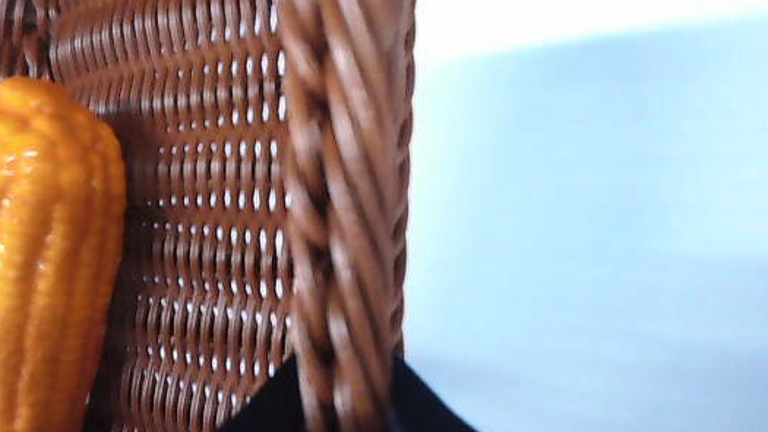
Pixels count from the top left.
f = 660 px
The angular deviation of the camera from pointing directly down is 41 degrees.
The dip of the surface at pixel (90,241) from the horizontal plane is 78 degrees.
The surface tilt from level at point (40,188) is 77 degrees.
